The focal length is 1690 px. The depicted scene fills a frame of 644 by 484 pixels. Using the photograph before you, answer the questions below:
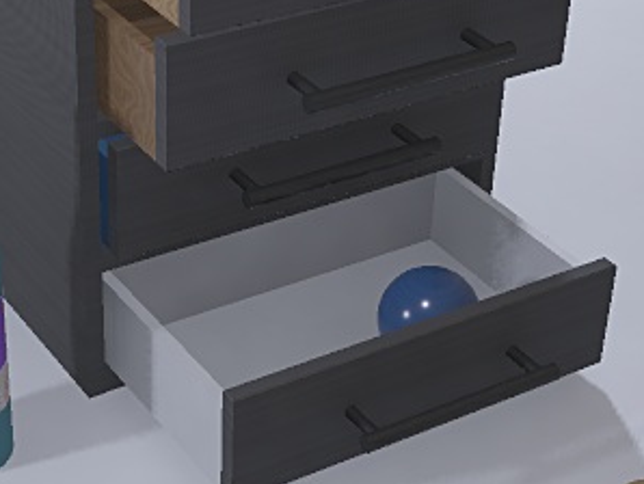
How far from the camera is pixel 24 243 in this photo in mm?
1090

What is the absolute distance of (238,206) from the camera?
1.043 m

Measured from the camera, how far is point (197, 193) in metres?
1.020

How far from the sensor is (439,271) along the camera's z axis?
41.77 inches

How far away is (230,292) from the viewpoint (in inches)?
44.53

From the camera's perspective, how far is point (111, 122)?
97.4 centimetres

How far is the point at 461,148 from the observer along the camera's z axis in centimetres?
112.9

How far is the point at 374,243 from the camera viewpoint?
1.186 meters

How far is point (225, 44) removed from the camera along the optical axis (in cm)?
90.2
